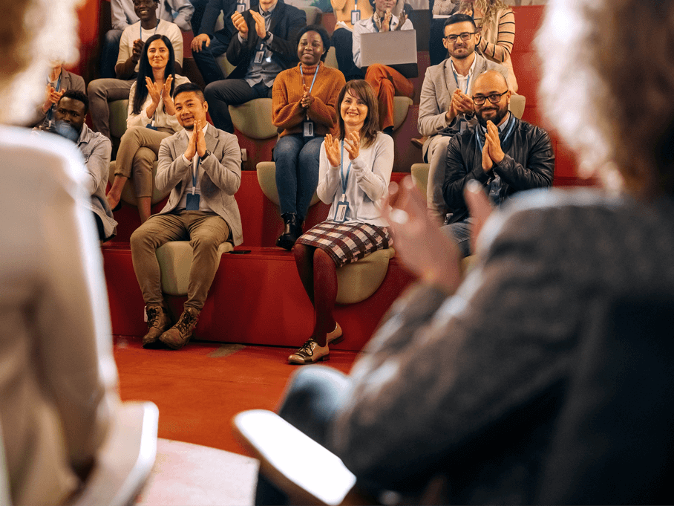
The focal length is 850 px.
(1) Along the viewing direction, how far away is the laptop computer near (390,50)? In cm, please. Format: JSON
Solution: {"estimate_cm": 470.4}
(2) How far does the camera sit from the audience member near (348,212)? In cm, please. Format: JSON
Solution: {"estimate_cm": 403.5}
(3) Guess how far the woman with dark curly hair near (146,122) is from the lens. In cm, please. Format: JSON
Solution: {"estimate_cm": 466.1}
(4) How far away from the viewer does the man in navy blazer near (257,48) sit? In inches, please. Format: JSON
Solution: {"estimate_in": 192.1}
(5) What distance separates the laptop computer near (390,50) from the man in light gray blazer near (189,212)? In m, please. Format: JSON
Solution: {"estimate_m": 1.477}
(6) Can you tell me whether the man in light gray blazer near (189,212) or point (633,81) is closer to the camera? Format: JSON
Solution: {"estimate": "point (633,81)"}
